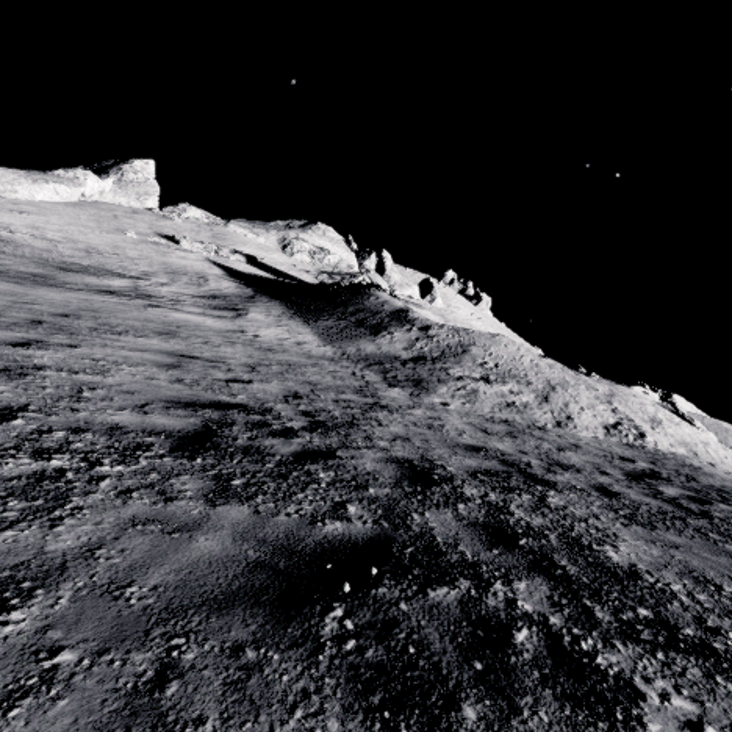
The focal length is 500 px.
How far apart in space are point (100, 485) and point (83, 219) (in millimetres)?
35741

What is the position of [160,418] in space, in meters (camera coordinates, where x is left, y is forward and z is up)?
(2.09, 5.01, -0.52)

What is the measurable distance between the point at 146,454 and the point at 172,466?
325 mm

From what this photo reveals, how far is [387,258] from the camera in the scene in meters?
36.2

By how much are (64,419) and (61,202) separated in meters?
39.8

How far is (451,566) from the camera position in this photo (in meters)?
2.88

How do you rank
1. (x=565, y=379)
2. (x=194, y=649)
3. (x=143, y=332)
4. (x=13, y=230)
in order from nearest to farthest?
(x=194, y=649) → (x=143, y=332) → (x=565, y=379) → (x=13, y=230)

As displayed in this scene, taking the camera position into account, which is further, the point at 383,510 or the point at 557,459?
the point at 557,459

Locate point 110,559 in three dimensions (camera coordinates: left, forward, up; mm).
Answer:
(1153, 2242, -866)

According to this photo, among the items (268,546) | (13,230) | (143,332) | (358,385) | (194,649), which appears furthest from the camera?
(13,230)

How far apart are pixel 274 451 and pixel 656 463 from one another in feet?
36.9

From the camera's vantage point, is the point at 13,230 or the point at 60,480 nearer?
the point at 60,480

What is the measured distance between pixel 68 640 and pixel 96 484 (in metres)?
1.61

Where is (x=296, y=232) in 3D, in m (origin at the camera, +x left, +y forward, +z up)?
(7.56, 53.10, 14.45)

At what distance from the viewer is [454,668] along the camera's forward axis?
1.94m

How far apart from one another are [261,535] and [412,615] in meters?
0.97

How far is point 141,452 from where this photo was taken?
3.92 metres

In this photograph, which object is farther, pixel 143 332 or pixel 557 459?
pixel 143 332

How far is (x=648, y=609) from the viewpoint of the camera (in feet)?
9.24

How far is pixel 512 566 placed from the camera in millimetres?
3047

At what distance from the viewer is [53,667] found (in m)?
1.54

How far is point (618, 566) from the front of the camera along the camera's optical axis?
11.3ft

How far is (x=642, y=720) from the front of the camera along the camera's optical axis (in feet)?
6.10
